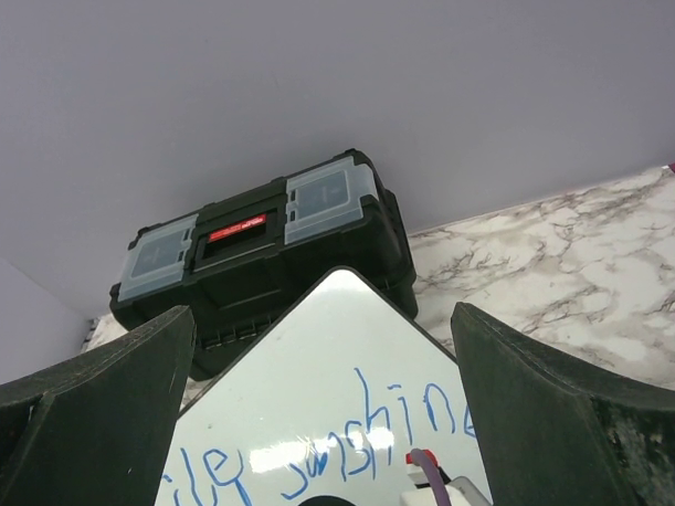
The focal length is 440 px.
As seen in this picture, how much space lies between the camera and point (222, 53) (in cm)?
56.7

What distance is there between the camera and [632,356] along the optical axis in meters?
0.496

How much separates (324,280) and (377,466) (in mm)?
212

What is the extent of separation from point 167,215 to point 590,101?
0.688 m

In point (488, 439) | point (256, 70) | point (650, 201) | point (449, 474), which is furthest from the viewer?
point (650, 201)

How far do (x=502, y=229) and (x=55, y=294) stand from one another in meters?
0.908

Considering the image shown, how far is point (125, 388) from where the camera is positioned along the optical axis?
97 millimetres

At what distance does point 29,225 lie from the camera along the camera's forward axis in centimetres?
78.6

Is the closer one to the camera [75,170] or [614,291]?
[614,291]

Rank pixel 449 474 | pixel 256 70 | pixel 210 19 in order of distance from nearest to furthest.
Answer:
pixel 449 474 → pixel 210 19 → pixel 256 70

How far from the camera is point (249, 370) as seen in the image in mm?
480

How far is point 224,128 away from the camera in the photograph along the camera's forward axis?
643mm

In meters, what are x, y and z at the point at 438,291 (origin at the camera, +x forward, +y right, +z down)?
(0.662, 0.154, 0.058)

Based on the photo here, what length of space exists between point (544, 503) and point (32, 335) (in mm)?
1017

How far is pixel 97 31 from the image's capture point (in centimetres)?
55.3

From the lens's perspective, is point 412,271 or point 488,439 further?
point 412,271

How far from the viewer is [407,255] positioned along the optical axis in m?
0.569

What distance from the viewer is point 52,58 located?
0.577 m

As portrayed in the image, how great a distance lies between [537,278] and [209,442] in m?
0.477

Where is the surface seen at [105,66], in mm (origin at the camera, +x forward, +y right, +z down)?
(583, -313, -251)

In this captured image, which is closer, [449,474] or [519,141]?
[449,474]

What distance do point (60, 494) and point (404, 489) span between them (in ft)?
1.381

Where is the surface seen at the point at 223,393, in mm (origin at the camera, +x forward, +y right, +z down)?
(468, -123, 153)
